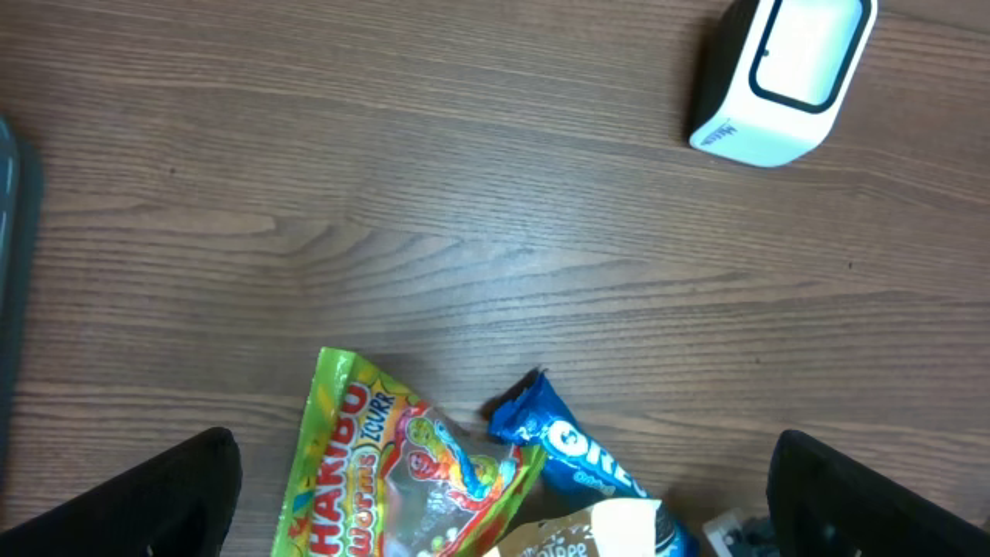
which direction should the robot hand go, and how much, to face the white barcode scanner straight on
Report lengths in centimeters. -> Right 20.2 centimeters; up 6.8 centimeters.
Checking: how far is the blue Oreo pack from my camera right now? Report lengths in centimeters. -> 34.8 centimeters.
Tell me how much farther the gripper must advance to line up with the white barcode scanner. Report lengths in centimeters. -> 31.2 centimeters.
Tell me the horizontal and vertical moves to align the end effector with the blue Oreo pack. Report lengths in centimeters. -> Right 6.1 centimeters; down 20.4 centimeters.
